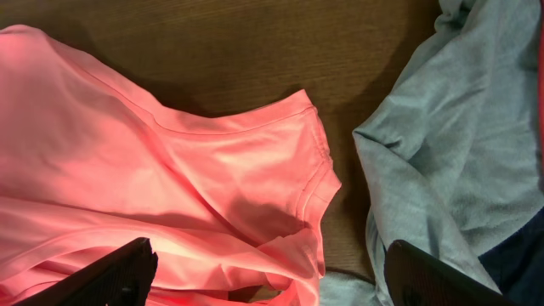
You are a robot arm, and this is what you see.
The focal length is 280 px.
Suppose the image is mirrored so that its left and right trade places. Is the pink fabric at [125, 169] then on the right or left side?
a: right
b: left
a
Would tapping the pale grey-blue garment at [448, 145] from the left move it closer to the middle of the image?
a: no
b: yes
a
If this photo were printed as a transparency, would the pink fabric at [125, 169] appear on the left or right when viewed face-up?
a: left
b: right
a
